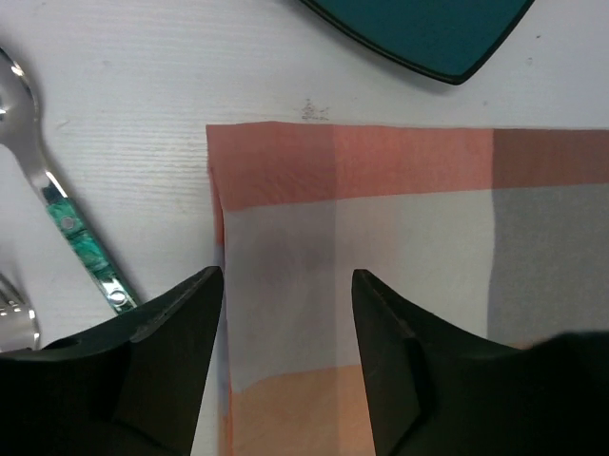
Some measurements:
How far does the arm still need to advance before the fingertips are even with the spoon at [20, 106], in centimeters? 8.2 cm
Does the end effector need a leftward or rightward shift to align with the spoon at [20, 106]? left
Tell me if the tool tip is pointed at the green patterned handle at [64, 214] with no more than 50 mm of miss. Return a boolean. false
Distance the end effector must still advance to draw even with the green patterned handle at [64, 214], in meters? 0.044 m
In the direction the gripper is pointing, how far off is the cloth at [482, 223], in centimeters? 7.2 cm
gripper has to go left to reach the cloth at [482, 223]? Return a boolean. false
